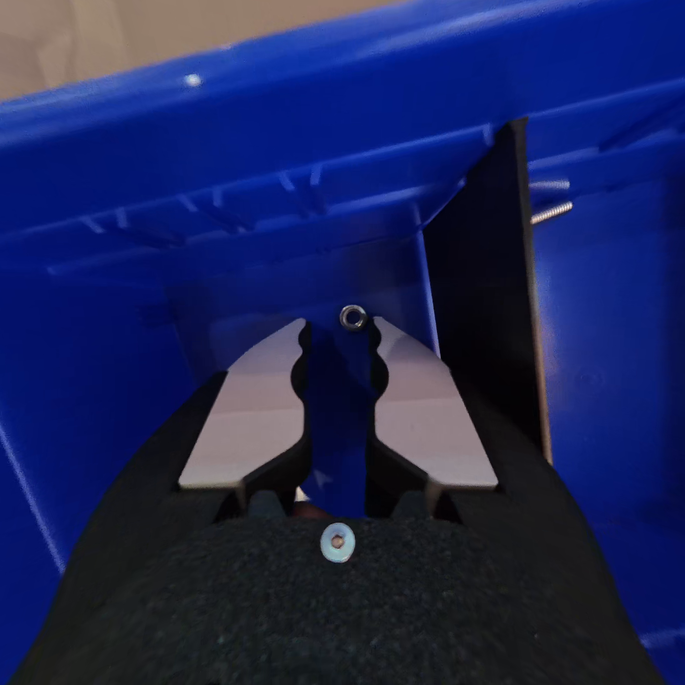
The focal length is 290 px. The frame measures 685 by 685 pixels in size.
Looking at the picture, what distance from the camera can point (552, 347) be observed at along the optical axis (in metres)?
0.15

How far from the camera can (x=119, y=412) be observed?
11.0 centimetres

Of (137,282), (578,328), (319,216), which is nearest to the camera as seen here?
(319,216)

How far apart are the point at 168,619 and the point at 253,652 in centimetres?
1.3

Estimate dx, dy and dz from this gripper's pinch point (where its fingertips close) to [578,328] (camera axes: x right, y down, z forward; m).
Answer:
(0.123, 0.002, 0.005)

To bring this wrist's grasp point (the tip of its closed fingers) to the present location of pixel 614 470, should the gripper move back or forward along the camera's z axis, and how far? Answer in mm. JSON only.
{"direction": "forward", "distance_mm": 19}

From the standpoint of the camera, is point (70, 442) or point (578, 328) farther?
point (578, 328)

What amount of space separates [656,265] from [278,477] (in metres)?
0.20

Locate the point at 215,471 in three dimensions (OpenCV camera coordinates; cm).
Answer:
(-2.8, 2.9, 6.4)

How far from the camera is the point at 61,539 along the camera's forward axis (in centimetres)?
8.7

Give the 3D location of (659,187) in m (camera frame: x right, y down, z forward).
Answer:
(0.148, -0.072, 0.134)

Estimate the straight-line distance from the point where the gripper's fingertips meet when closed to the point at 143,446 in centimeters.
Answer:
9.4

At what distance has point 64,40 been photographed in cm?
12.8

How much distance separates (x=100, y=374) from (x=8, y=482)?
38 millimetres

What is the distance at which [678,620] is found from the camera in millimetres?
122

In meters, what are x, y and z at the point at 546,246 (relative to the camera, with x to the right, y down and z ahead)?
(0.100, -0.047, 0.141)

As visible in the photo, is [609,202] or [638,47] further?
[609,202]

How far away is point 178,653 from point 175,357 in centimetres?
12.6

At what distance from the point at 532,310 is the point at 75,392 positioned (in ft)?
0.45

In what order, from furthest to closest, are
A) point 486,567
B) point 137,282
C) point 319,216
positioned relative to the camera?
point 137,282, point 319,216, point 486,567

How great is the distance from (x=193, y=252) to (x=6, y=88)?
134 mm

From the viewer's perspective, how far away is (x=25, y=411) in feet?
0.27

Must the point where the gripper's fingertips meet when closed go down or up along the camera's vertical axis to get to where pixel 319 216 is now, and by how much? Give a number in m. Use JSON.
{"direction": "up", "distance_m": 0.031}

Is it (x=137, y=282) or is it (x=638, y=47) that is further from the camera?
(x=137, y=282)

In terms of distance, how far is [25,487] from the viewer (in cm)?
8.1

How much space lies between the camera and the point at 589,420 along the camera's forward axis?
15.7cm

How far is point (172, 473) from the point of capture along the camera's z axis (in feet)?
0.21
